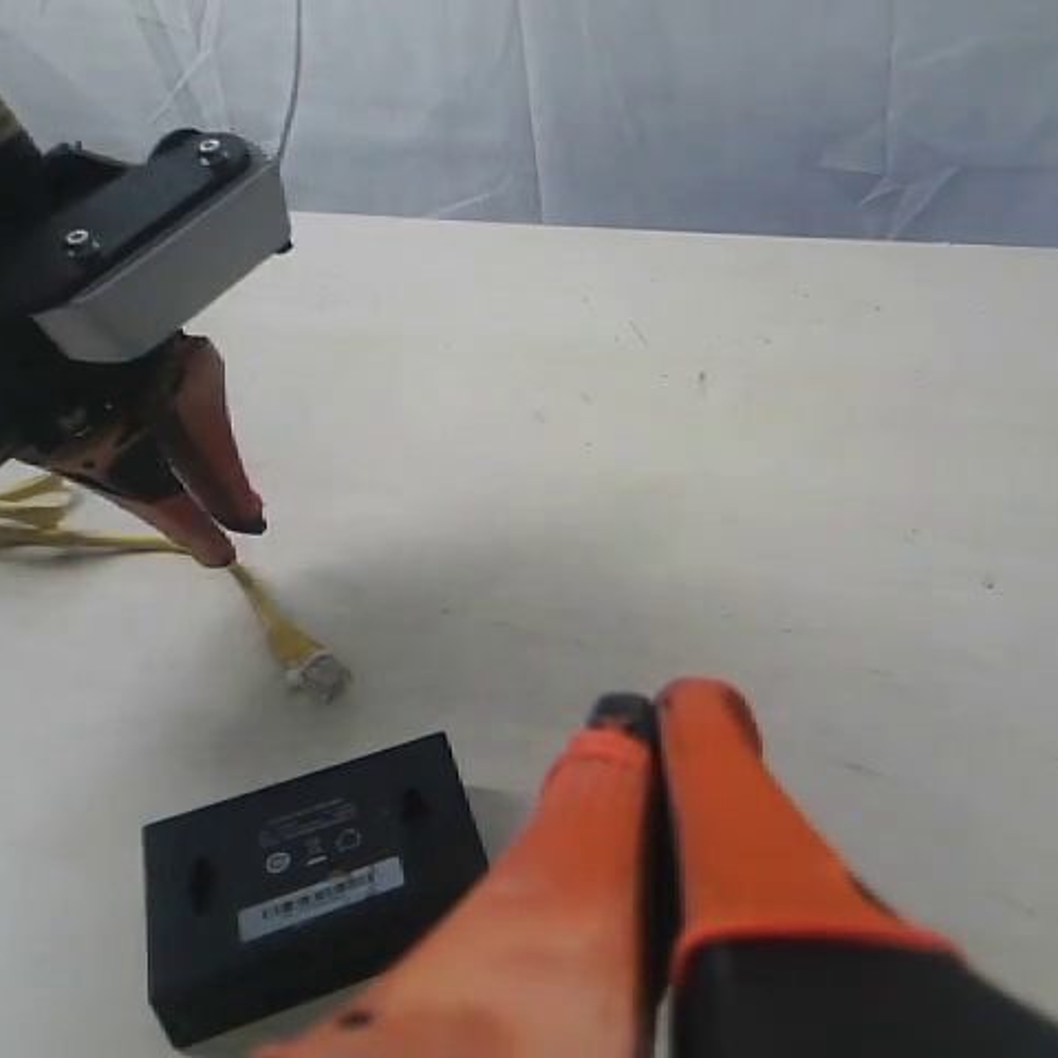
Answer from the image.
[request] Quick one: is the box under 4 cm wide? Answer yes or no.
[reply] no
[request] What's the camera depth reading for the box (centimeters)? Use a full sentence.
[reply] In this image, the depth of the box is roughly 28.0 cm.
